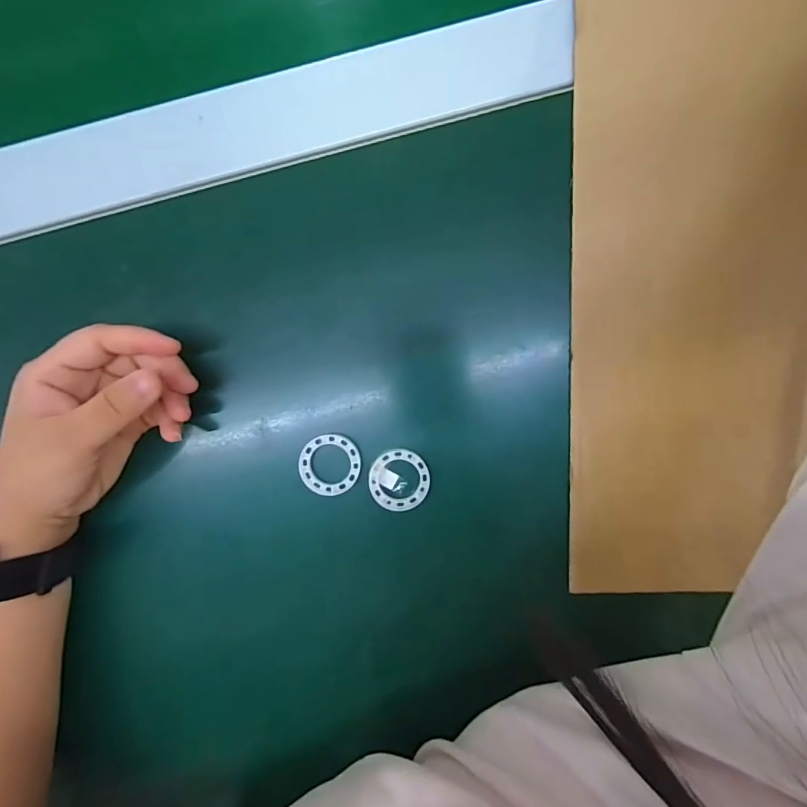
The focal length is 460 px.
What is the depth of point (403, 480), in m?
0.274
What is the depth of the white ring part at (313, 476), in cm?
27.6
